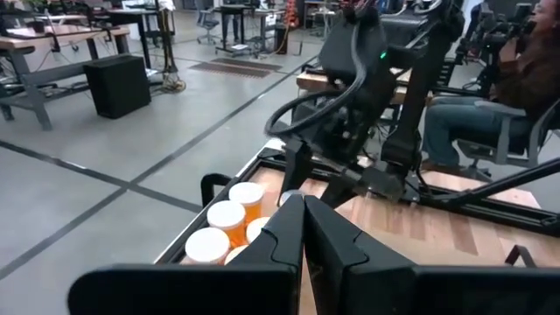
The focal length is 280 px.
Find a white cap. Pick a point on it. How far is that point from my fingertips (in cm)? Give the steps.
Where the fingertips would meet: pixel (308, 209), depth ≈ 11.0 cm
White cap: pixel (206, 245), depth ≈ 29.5 cm
Forward = object depth - fingertip depth = 29.5 - 11.0 = 18.5 cm
Right of the fingertips ≈ -8.8 cm
Down from the fingertips ≈ 7.0 cm
Distance = √(forward² + right² + down²) = √(18.5² + (-8.8)² + 7.0²) = 21.6 cm
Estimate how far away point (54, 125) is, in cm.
305.3
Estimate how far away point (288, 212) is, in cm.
8.7
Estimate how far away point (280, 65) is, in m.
5.395
